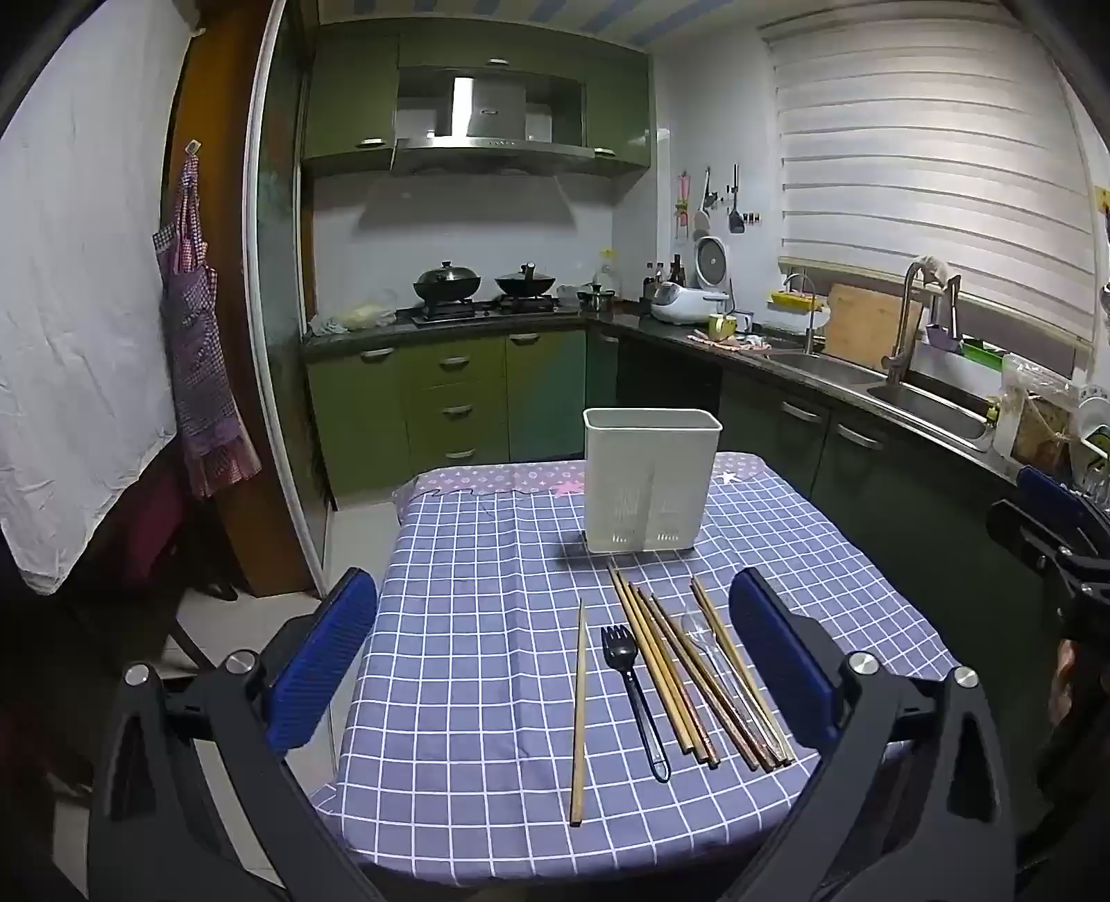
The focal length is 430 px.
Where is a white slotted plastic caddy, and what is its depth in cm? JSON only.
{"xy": [649, 458], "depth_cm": 43.4}
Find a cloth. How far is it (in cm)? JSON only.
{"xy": [452, 781], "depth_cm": 23.5}
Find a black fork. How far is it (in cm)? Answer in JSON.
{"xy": [618, 647], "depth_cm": 35.4}
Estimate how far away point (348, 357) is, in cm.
158.4
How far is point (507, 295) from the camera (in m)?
2.066
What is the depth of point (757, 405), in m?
1.104
